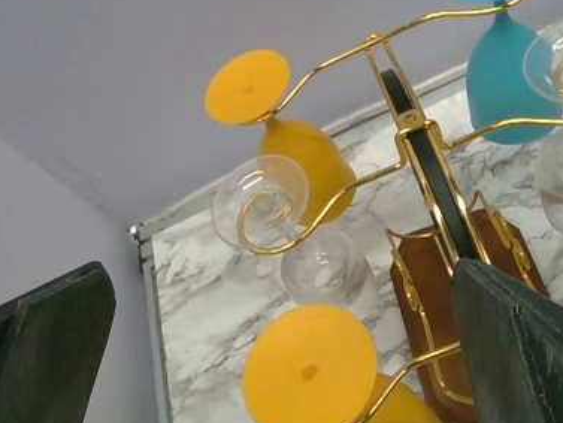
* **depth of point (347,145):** 73.7 centimetres.
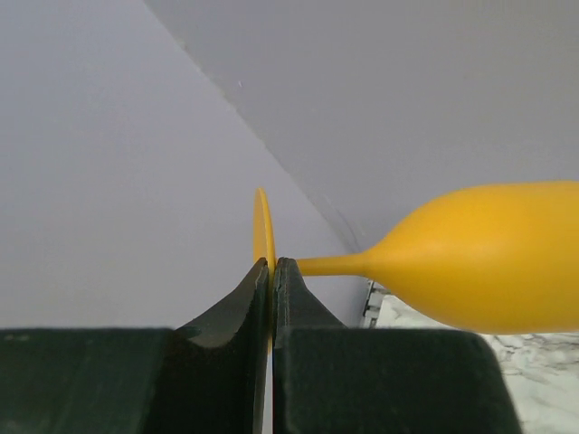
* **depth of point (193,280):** 31.6 centimetres.
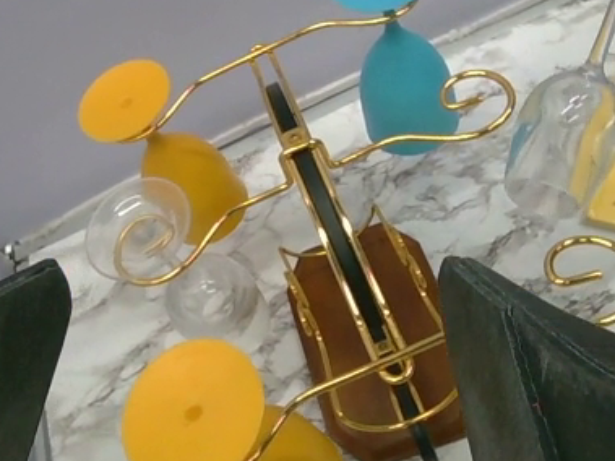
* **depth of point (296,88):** 74.9 centimetres.
